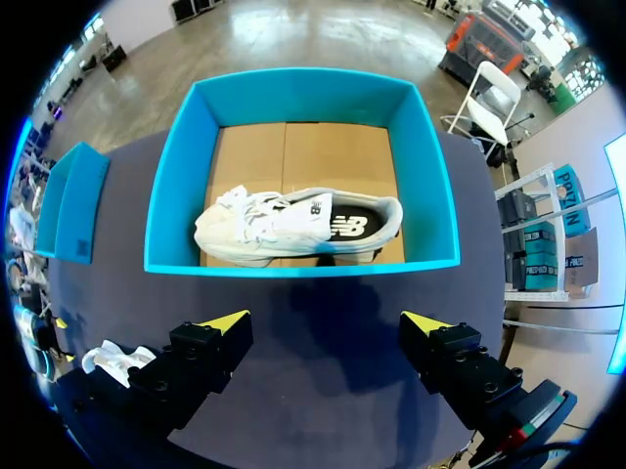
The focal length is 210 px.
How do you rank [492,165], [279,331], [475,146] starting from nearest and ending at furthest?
[279,331], [475,146], [492,165]

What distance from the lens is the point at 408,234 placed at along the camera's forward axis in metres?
0.330

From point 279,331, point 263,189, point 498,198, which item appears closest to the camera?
point 279,331

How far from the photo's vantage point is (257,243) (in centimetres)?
23.9

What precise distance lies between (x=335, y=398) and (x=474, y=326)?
1.087 feet

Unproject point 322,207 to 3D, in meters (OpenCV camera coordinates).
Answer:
(-0.005, -0.034, 0.215)

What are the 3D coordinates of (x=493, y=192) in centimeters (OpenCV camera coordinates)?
(44.2, -12.6, 40.4)

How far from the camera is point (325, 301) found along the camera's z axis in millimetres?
321

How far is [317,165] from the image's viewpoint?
350 mm

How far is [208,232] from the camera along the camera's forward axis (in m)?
0.249

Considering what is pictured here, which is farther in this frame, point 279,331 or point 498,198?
point 498,198

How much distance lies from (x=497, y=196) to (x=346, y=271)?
162.2 centimetres

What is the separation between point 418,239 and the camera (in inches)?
11.83

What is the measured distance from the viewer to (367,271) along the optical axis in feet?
0.639

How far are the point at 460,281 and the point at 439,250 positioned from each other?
0.180 metres

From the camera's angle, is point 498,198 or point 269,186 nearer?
point 269,186

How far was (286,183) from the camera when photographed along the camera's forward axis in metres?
0.340

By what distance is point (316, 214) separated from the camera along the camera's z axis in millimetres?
213

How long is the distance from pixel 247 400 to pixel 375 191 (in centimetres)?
45.5

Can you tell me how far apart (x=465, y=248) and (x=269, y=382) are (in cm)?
46.2

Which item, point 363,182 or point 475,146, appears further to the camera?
point 475,146

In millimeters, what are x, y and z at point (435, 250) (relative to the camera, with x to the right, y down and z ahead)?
(148, 14, 253)

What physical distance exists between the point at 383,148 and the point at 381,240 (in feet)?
0.760
